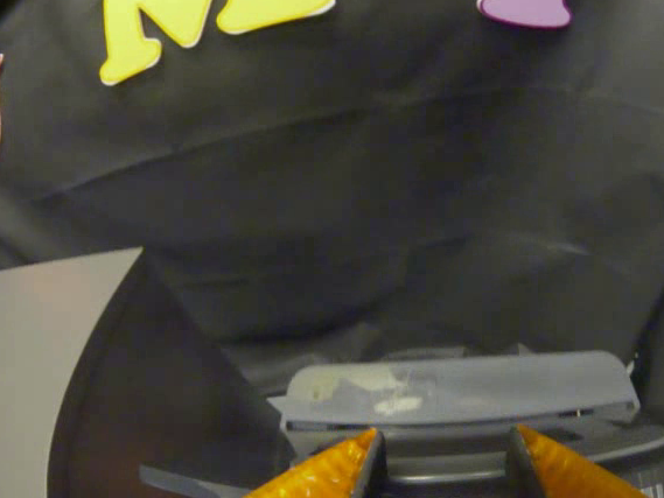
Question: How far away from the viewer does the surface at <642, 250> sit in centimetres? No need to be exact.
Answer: About 50 cm

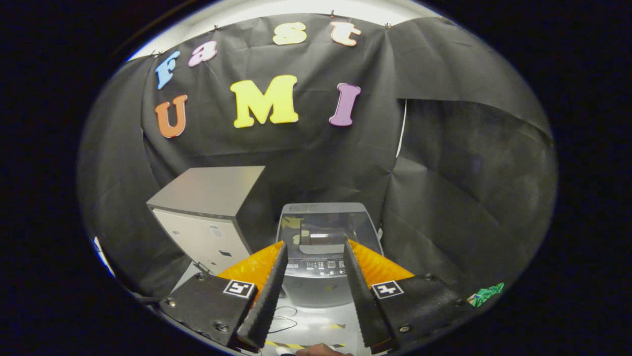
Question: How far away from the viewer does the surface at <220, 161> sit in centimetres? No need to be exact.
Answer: About 86 cm

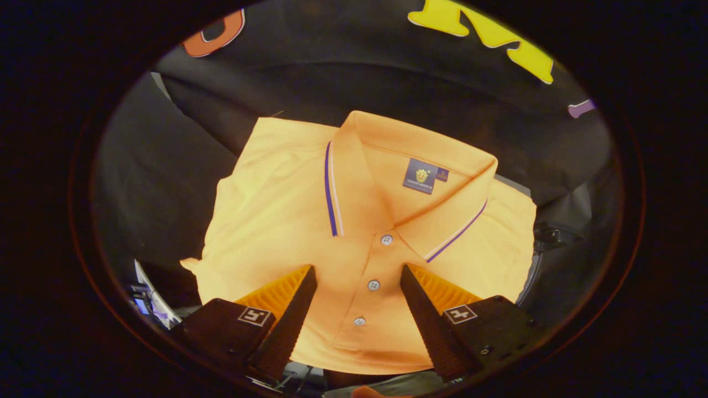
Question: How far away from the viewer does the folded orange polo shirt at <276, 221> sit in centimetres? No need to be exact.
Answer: About 16 cm

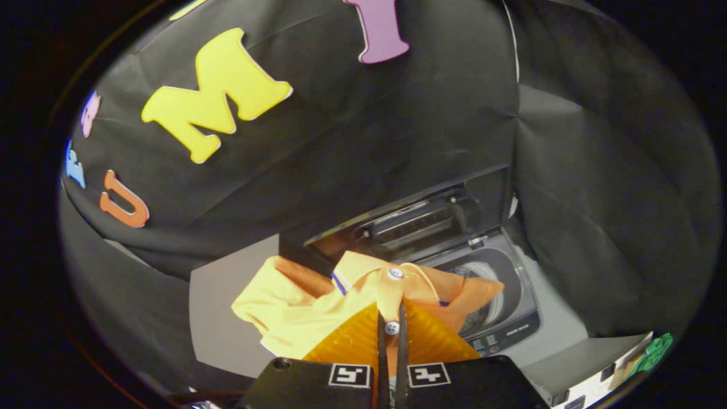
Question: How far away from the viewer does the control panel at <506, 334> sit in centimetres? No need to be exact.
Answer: About 32 cm

